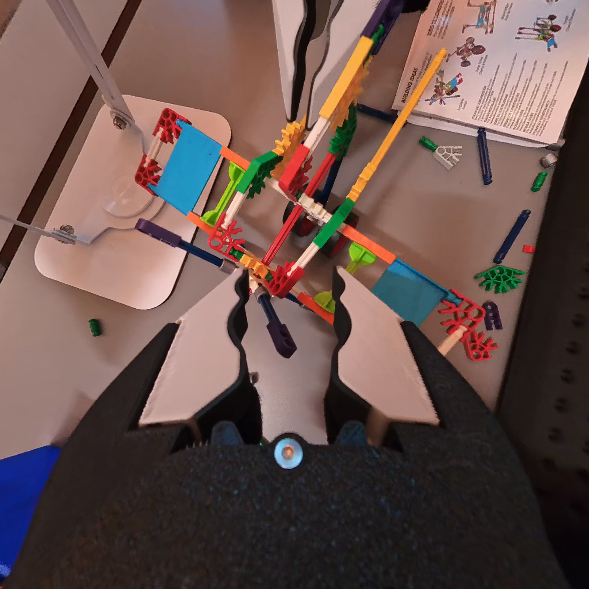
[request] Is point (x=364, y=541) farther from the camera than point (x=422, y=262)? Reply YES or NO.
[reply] NO.
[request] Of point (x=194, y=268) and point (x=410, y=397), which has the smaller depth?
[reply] Point (x=410, y=397).
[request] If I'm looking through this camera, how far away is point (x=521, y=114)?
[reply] 9 inches.
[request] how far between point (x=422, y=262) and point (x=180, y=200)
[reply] 8 inches.
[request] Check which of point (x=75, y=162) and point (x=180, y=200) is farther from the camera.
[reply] Point (x=75, y=162).
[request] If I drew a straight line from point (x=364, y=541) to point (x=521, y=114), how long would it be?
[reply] 13 inches.
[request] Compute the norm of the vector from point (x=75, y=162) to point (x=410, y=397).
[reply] 16 inches.
